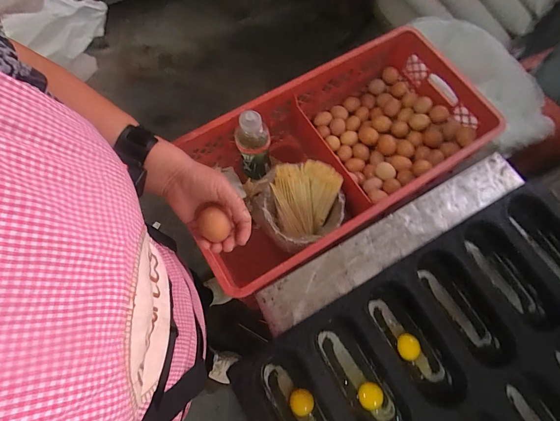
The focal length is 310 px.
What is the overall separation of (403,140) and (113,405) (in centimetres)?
74.3

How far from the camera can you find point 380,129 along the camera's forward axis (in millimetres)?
773

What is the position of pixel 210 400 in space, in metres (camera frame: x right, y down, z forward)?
(-0.231, 0.630, 1.042)

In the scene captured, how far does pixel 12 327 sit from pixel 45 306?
0.64 inches

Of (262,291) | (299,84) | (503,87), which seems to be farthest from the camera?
(503,87)

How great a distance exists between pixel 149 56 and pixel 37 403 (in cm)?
165.6

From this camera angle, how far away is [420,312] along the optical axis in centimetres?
49.8

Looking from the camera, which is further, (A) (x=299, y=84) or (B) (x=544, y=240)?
(A) (x=299, y=84)

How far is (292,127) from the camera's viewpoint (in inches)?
29.86

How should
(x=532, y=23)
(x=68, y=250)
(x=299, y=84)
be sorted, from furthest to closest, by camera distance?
(x=532, y=23)
(x=299, y=84)
(x=68, y=250)

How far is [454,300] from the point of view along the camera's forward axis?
1.665 feet

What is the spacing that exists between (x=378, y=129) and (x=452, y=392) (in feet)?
1.87

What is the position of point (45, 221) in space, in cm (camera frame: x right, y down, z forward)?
(-12.7, 0.6, 17.0)

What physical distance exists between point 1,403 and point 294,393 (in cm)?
38.7

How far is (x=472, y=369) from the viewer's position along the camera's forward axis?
462 millimetres

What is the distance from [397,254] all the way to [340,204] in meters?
0.16

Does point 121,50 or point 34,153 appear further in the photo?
point 121,50

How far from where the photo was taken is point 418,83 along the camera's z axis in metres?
0.78

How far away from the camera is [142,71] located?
147.6 cm

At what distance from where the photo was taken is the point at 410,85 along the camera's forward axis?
79.3cm

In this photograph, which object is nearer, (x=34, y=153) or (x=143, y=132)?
(x=34, y=153)

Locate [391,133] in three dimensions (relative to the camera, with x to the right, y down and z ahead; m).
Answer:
(0.271, -0.188, 0.759)

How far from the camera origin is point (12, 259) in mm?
155
